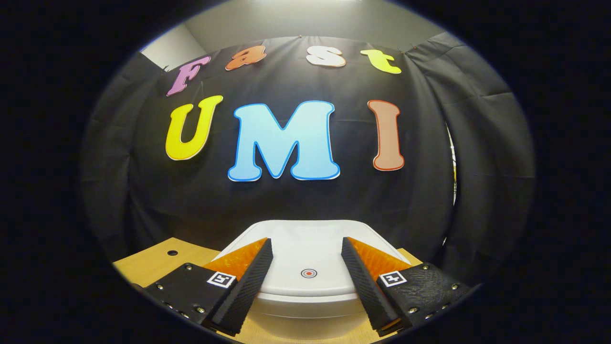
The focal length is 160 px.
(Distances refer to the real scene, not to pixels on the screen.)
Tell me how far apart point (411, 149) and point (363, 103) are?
0.277 metres

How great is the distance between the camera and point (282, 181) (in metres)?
0.453

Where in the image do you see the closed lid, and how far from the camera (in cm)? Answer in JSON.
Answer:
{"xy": [305, 253], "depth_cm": 16.3}

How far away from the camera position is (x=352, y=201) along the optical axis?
0.482 meters

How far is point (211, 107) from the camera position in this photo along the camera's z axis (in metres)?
0.452

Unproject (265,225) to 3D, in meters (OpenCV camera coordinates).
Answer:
(-0.072, 0.097, 0.245)

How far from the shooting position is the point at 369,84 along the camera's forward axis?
0.474 metres

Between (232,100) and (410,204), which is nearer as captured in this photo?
(232,100)

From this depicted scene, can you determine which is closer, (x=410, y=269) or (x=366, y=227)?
(x=410, y=269)

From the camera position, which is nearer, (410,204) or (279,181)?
(279,181)

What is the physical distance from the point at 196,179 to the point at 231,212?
0.193 metres

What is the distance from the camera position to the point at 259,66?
47.5 centimetres

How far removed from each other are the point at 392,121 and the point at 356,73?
0.909 feet

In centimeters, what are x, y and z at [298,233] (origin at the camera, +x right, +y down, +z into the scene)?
(-1.4, 10.2, 22.4)

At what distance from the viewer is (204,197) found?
1.505ft

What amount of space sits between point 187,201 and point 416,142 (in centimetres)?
95.5

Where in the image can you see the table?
(143,267)

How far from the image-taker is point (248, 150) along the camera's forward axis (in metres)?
0.441

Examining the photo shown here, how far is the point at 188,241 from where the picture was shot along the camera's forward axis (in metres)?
0.486
